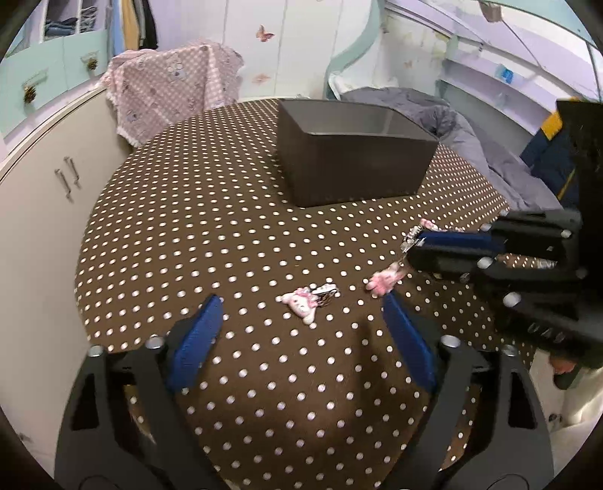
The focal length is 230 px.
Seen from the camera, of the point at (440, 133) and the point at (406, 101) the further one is the point at (406, 101).
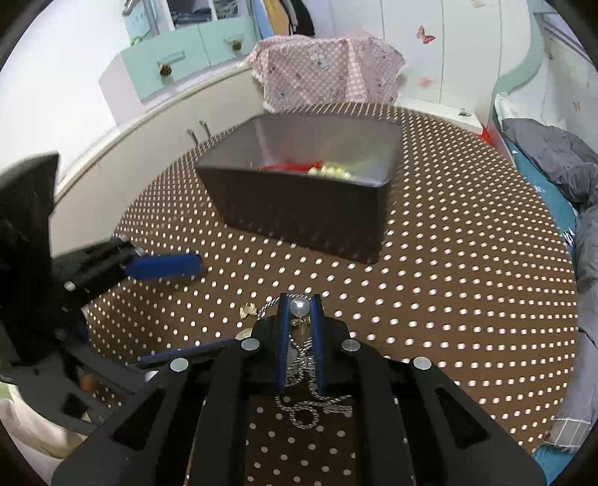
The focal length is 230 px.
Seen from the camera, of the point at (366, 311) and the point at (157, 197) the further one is the point at (157, 197).
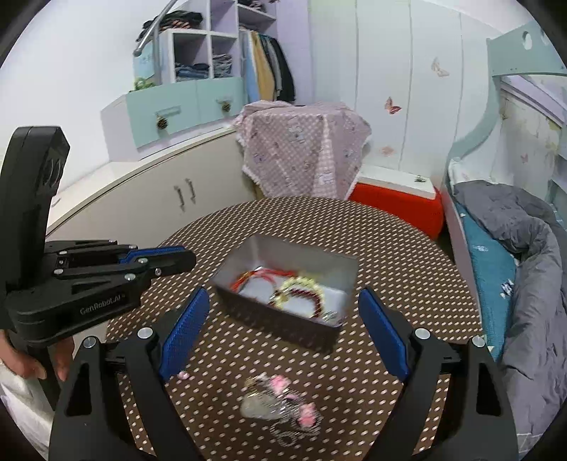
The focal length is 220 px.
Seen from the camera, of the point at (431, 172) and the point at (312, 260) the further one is the point at (431, 172).
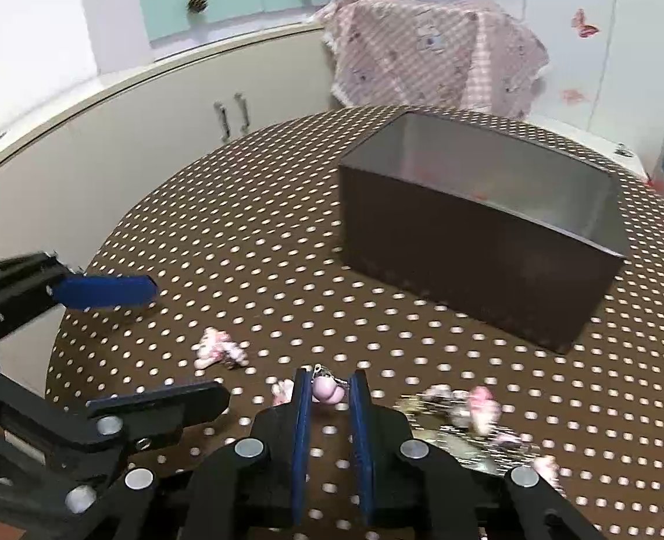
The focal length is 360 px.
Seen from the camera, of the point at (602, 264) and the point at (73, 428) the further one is the point at (602, 264).
